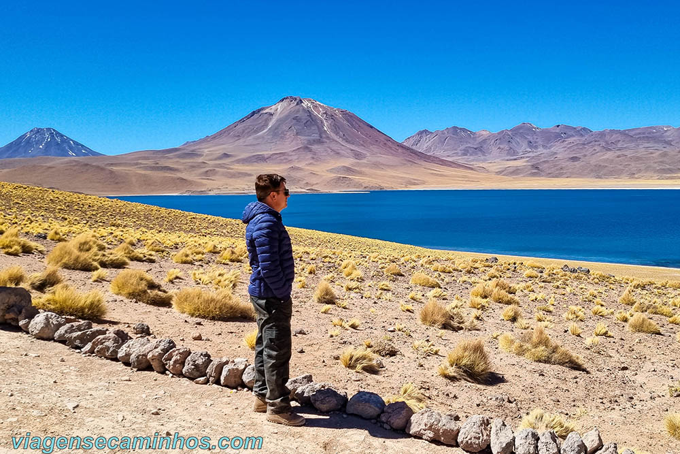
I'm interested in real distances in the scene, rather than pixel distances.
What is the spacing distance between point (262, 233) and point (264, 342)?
3.11 feet

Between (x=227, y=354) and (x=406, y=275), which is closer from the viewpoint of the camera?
(x=227, y=354)

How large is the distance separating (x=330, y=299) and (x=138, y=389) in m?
5.77

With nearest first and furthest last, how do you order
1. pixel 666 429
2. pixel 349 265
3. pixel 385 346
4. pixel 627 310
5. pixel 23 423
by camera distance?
pixel 23 423
pixel 666 429
pixel 385 346
pixel 627 310
pixel 349 265

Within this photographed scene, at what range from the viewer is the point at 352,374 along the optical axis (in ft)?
19.2

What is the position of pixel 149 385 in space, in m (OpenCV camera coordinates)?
(-1.85, 1.54, 4.61)

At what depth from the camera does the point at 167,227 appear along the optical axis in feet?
86.9

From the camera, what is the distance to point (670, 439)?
16.1 ft

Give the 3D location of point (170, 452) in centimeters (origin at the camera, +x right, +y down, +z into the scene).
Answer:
(-124, 165, 347)

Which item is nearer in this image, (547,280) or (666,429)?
(666,429)

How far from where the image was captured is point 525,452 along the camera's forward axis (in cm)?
366

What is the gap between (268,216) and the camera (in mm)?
3924

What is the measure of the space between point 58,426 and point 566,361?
670 centimetres

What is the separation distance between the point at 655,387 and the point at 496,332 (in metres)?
2.71

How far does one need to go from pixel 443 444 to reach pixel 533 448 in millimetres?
718

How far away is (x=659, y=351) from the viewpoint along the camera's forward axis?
8484 mm

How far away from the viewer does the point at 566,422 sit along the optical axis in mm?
4766

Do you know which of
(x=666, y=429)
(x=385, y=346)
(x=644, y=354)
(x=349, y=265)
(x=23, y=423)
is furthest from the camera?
(x=349, y=265)

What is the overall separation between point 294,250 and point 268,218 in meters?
14.4

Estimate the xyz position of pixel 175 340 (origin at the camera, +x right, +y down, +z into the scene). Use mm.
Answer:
(-2192, 1516, 6320)

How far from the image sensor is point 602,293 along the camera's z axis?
14.2 meters

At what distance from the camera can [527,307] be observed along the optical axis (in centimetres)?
1138

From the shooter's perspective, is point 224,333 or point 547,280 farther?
point 547,280
